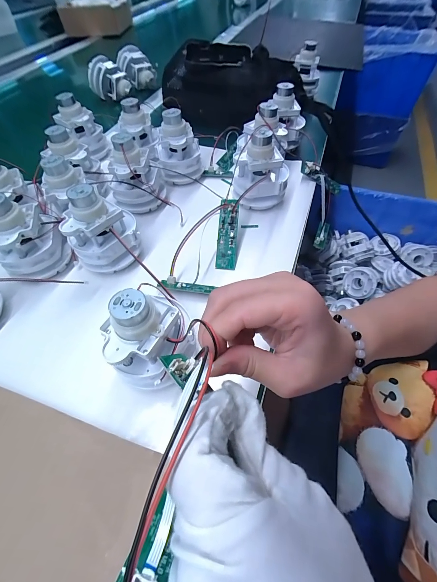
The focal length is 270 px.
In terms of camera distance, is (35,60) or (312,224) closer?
(312,224)

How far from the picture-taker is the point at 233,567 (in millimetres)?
67

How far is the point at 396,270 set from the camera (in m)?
0.585

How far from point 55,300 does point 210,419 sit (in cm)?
25.0

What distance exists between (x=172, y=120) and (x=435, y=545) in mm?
462

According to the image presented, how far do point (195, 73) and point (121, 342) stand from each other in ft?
1.523

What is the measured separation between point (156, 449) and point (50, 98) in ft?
4.936

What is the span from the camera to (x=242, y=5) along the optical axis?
1.194m

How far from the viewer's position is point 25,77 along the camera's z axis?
106.2 cm

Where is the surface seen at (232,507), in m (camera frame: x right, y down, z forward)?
(0.004, 0.060, 0.074)

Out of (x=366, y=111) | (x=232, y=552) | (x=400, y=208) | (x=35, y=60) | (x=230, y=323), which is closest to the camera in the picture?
(x=232, y=552)

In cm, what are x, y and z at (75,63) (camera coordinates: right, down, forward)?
(-53.8, -85.6, 100.2)

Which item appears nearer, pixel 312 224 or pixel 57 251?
pixel 57 251

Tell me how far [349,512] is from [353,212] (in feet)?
2.112

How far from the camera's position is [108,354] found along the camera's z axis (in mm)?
180

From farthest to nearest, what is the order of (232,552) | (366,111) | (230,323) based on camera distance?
(366,111)
(230,323)
(232,552)

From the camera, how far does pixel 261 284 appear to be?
15.2 cm

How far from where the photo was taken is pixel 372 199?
2.199 feet

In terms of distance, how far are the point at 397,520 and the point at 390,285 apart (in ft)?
1.564

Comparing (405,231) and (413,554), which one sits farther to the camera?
(405,231)

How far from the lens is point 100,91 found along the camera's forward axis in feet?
1.868

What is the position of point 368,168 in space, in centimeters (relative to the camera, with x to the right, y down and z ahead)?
(103.1, -84.2, 183.7)

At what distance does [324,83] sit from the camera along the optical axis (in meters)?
0.611
